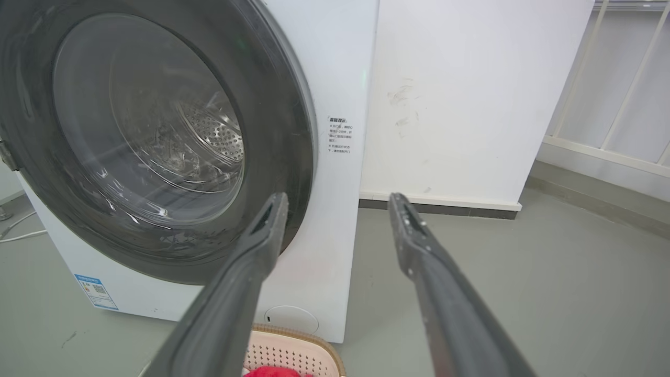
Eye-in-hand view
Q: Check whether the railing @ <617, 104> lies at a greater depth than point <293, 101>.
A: yes
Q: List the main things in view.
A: Washing machine, basket, red item, white panel, white railing, gripper fingers
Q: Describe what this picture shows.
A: A gripper's two dark fingers reach toward a white front-loading washing machine on a grey floor, with a basket holding something red in front of it.
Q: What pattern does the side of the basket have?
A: It is dotted with rows of small holes.
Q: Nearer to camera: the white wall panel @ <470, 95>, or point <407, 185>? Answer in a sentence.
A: The white wall panel @ <470, 95> sits closer.
